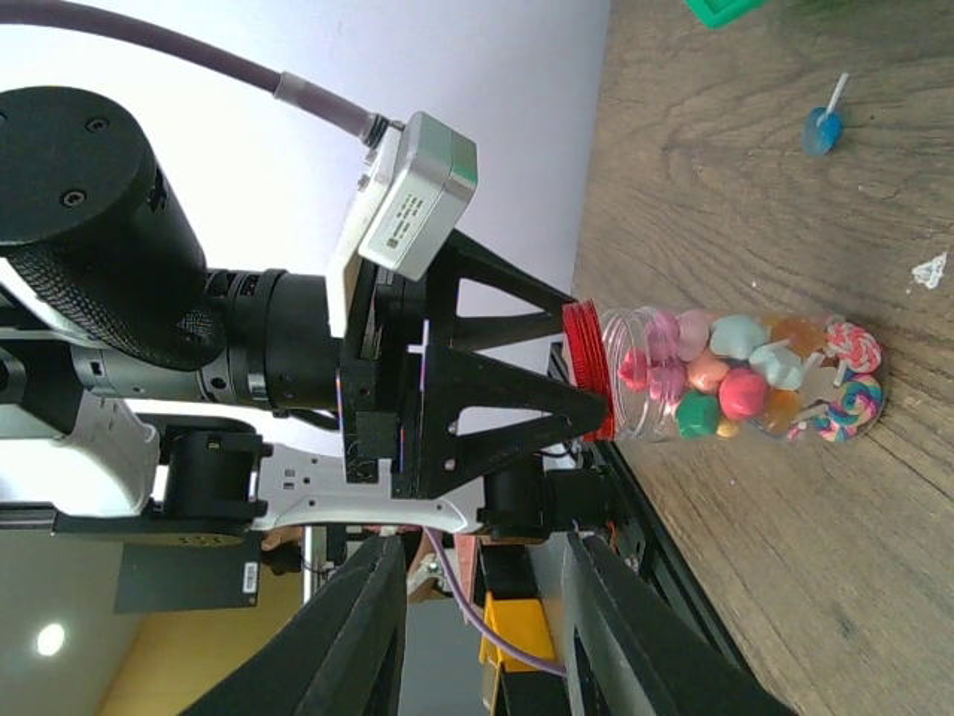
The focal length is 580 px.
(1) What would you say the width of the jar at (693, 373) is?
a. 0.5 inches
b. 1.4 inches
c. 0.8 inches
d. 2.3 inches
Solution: d
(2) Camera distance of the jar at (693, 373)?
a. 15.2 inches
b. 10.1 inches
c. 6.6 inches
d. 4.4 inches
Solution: b
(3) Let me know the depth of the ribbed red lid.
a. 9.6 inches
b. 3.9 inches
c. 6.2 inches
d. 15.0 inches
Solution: a
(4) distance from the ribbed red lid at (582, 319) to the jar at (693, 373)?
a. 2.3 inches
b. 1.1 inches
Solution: a
